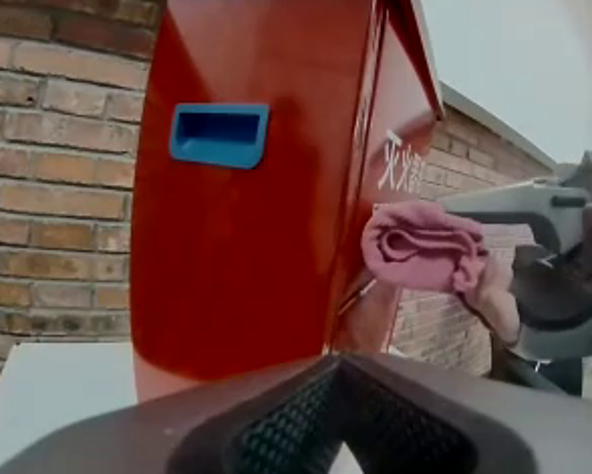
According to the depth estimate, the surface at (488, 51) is 70.1 cm from the camera.
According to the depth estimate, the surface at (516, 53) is 78.0 cm from the camera.
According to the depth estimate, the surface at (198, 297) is 20.5 cm from the camera.
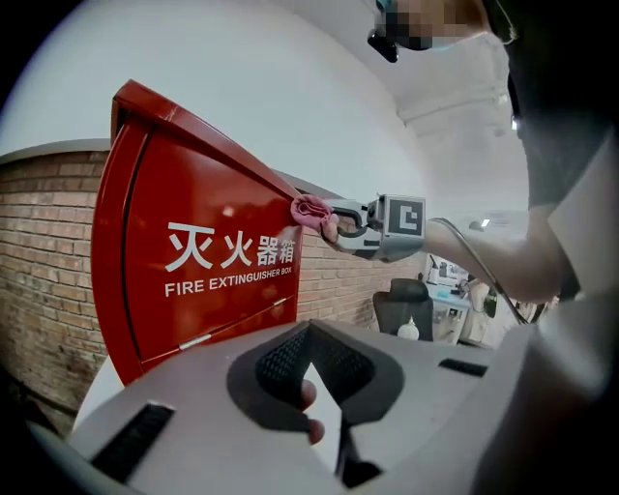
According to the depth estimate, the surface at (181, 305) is 10.7 cm from the camera.
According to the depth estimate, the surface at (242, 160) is 14.5 cm from the camera.
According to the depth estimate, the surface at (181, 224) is 10.5 cm from the camera.
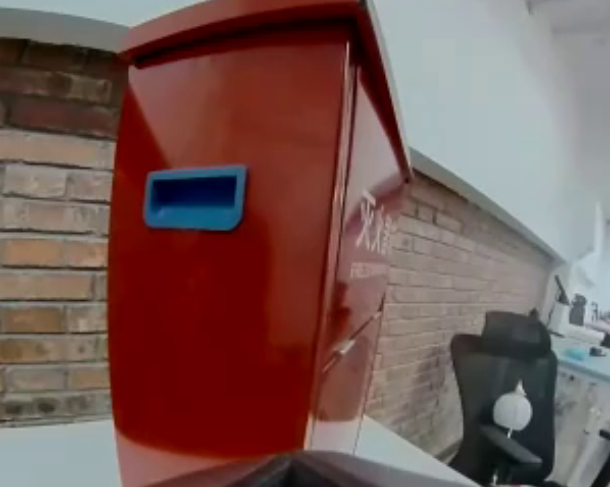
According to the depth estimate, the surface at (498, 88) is 110.4 cm from the camera.
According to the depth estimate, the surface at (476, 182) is 101.5 cm from the camera.
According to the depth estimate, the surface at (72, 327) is 45.7 cm from the camera.
